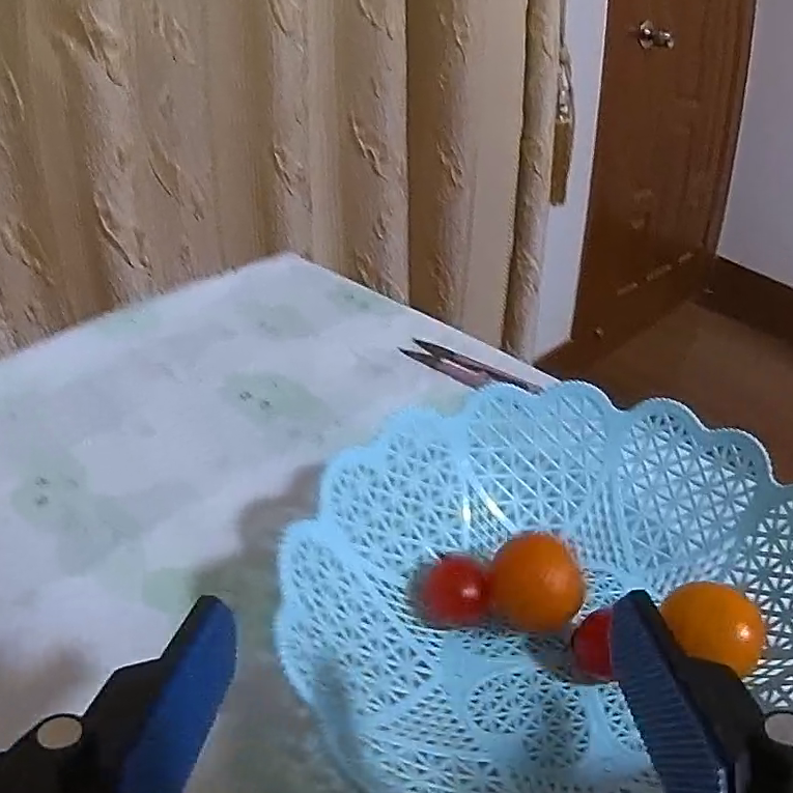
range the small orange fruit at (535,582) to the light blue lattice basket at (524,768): 2.6 in
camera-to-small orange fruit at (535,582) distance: 8.7 in
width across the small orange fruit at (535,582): 1.4 in
